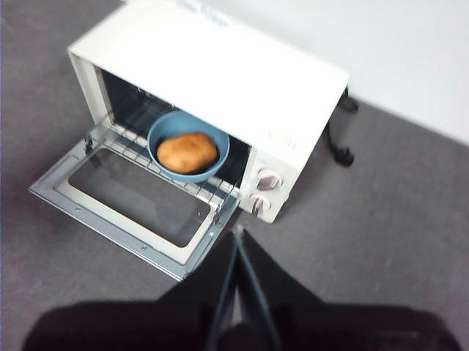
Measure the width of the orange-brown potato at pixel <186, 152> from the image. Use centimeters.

around 5.9 centimeters

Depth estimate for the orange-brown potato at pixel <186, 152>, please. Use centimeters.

around 47.0 centimeters

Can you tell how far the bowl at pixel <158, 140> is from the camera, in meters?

around 0.505 meters

